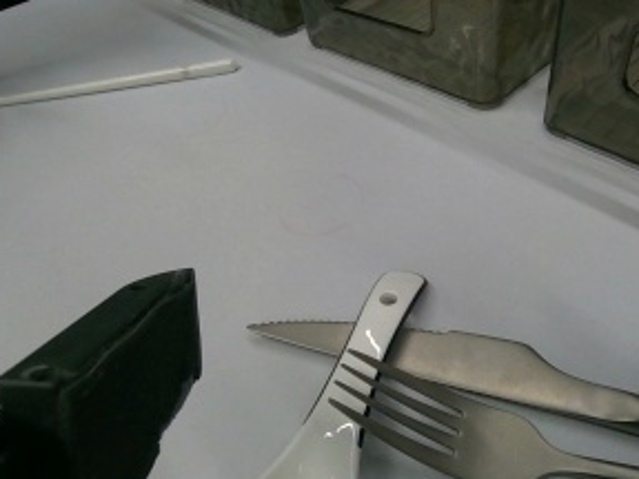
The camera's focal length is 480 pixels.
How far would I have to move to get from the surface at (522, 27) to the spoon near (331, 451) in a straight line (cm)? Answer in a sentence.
distance from the surface at (522, 27) to the spoon near (331, 451) is roughly 20.5 centimetres
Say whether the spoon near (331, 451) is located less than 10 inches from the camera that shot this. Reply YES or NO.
YES
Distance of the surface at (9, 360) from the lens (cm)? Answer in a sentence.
From where the picture was taken, the surface at (9, 360) is about 20.2 centimetres away.
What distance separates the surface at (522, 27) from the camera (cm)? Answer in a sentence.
The depth of the surface at (522, 27) is 22.1 centimetres.
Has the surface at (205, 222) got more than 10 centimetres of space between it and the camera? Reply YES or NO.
YES
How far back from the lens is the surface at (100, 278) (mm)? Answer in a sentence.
The z-distance from the camera to the surface at (100, 278) is 221 millimetres.
